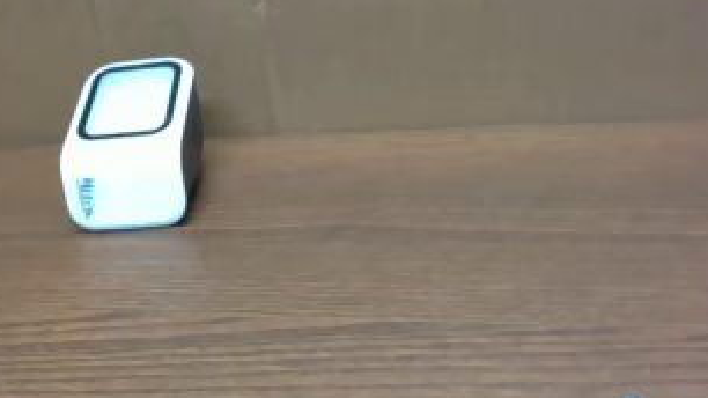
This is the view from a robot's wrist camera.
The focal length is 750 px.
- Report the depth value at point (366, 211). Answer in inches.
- 21 inches
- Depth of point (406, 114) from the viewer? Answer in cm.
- 64 centimetres
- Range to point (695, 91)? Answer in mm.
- 604 millimetres
